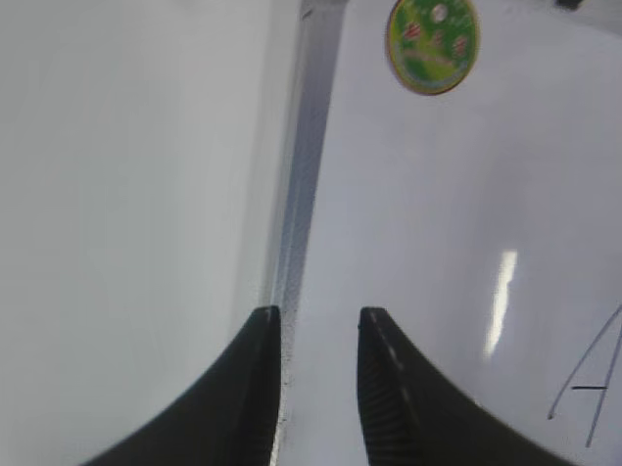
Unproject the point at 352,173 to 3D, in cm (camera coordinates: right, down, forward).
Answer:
(2.1, -3.1, 24.8)

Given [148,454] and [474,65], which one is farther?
[474,65]

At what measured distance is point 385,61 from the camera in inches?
9.33

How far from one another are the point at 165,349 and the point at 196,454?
0.19m

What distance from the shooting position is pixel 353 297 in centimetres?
26.6

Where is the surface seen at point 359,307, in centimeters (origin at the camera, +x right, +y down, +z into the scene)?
(2.7, 4.2, 26.9)

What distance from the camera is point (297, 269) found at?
25.2 centimetres

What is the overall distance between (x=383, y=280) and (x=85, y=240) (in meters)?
0.15

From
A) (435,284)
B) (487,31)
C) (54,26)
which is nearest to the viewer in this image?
(54,26)

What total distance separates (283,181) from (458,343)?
0.490 feet

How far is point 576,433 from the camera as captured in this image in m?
0.34

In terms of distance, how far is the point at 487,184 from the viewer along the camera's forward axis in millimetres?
273

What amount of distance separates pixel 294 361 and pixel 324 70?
15.3 centimetres

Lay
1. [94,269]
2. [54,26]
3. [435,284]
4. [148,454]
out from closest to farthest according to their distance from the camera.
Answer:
[148,454] < [54,26] < [94,269] < [435,284]

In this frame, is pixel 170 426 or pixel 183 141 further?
pixel 183 141

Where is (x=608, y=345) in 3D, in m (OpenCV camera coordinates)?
(0.202, 0.076, 0.333)

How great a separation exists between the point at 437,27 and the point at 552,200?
0.414 ft

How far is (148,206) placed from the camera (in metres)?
0.22

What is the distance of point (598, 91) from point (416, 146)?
4.66 inches

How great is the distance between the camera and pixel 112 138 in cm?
21.2

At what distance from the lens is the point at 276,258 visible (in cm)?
24.8

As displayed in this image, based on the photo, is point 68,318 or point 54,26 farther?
point 68,318

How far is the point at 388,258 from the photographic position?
26.7 centimetres
